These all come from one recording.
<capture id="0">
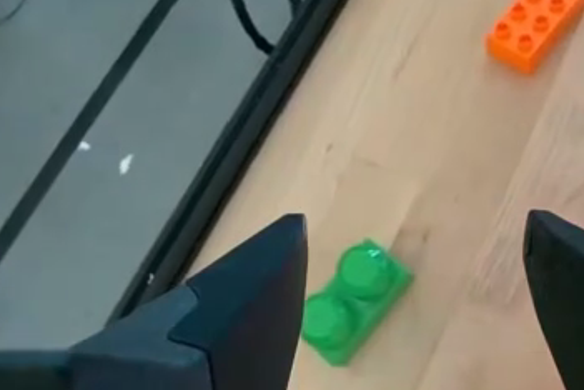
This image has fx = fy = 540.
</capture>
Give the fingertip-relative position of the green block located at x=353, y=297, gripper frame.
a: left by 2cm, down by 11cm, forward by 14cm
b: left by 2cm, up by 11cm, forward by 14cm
a
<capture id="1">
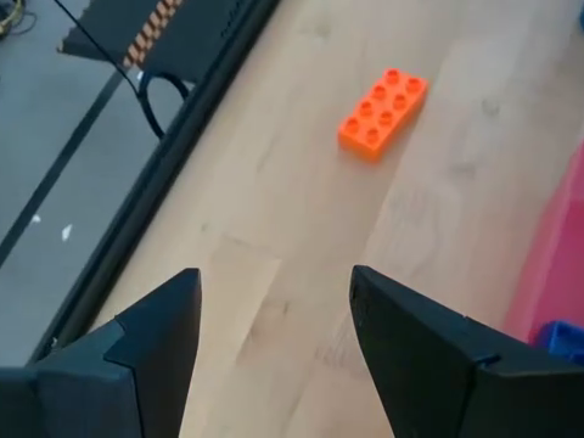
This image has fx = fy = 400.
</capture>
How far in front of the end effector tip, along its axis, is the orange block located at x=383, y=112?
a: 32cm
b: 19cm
b
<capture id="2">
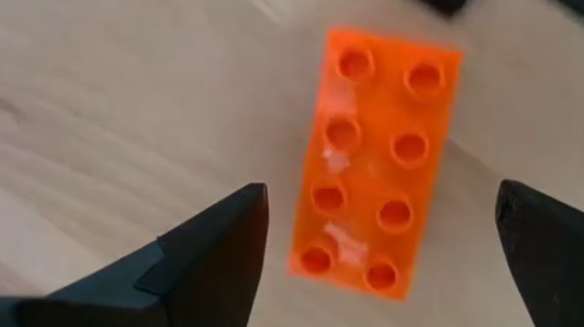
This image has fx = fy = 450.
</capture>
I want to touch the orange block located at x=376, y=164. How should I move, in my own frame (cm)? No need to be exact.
left by 0cm, up by 1cm, forward by 1cm
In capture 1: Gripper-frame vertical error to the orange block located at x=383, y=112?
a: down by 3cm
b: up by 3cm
b
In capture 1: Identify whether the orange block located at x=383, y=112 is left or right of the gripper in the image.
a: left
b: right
b
